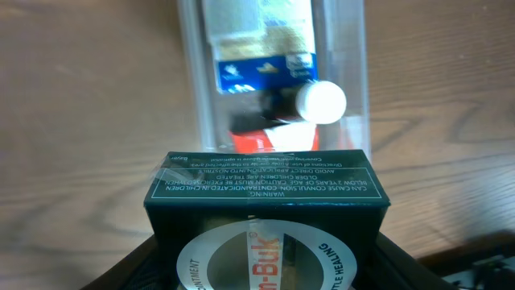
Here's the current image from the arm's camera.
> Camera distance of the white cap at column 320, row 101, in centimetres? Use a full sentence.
The white cap at column 320, row 101 has a depth from the camera of 17.9 centimetres.
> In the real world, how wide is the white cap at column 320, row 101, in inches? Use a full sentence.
From the image, the width of the white cap at column 320, row 101 is estimated at 1.4 inches.
